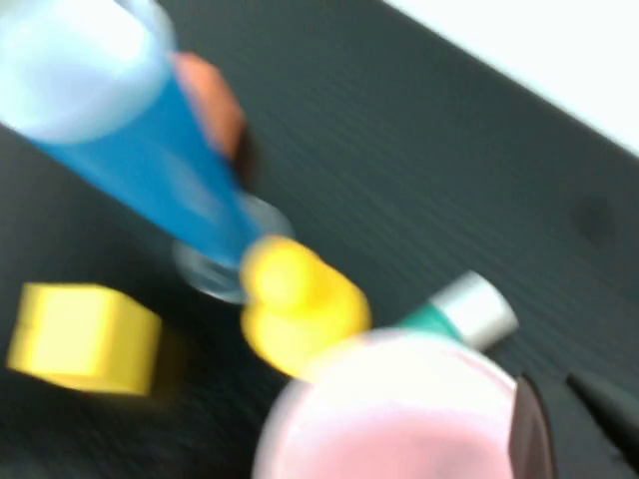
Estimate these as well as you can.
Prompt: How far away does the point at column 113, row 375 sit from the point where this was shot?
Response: I'd estimate 0.257 m.

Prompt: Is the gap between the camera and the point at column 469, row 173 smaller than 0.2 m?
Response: No.

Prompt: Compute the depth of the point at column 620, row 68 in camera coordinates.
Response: Looks like 0.286 m.

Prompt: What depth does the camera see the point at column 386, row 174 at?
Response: About 0.301 m from the camera.

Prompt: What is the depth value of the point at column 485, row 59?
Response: Depth: 0.322 m.

